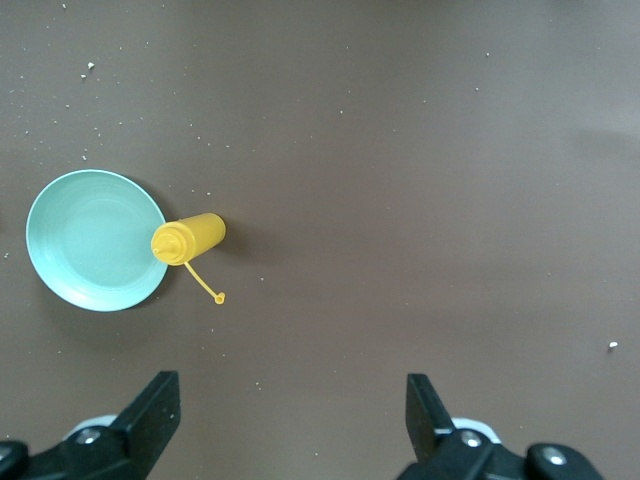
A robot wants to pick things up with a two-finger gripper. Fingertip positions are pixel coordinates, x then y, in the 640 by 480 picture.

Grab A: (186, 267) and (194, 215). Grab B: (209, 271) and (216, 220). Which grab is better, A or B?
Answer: A

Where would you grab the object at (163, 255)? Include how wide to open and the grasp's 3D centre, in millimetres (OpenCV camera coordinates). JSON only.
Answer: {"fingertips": [[166, 213], [194, 267]], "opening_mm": 68, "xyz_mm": [-158, -1, 432]}

